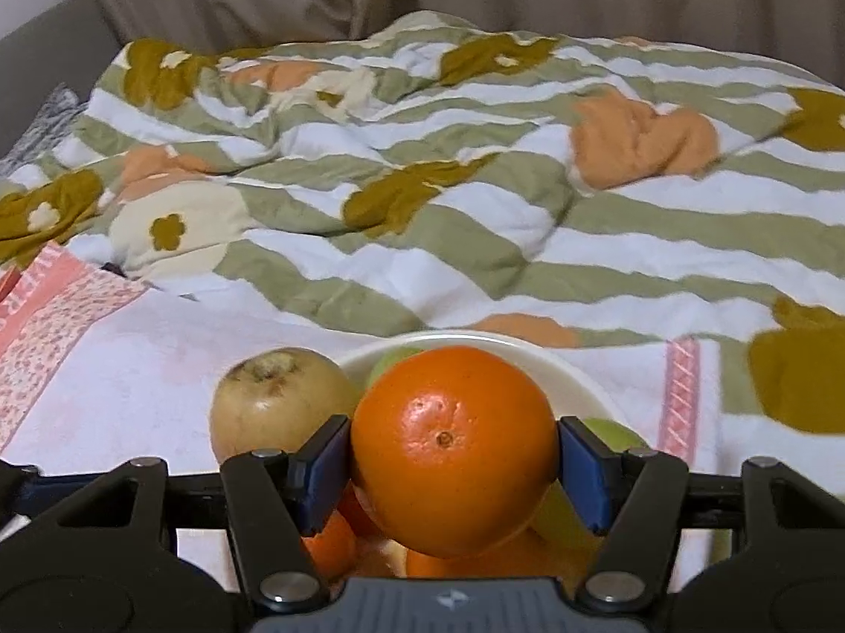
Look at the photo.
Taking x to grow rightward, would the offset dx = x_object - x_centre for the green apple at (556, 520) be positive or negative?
Positive
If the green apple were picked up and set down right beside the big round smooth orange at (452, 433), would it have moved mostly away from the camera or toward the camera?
Toward the camera
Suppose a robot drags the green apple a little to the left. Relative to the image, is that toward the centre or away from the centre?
Toward the centre
